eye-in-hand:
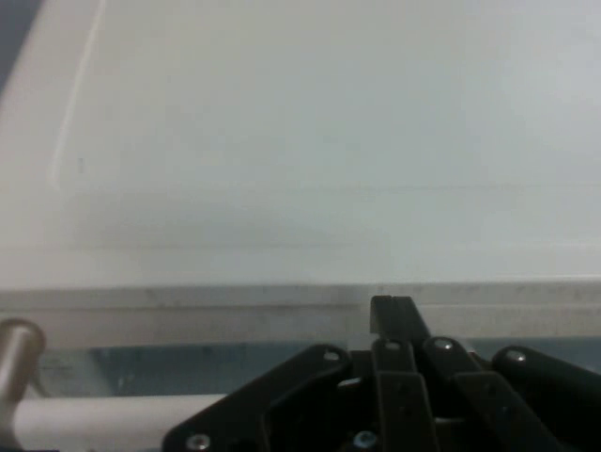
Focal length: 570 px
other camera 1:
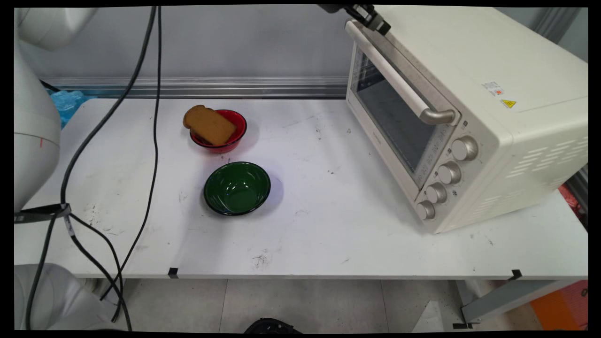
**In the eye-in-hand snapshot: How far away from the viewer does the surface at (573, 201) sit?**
Roughly 232 millimeters

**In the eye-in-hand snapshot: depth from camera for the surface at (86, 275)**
Roughly 214 millimeters

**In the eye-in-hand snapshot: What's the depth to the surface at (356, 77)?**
Roughly 281 millimeters

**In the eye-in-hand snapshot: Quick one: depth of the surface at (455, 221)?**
Roughly 225 millimeters

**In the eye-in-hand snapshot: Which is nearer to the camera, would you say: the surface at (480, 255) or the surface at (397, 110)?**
The surface at (480, 255)

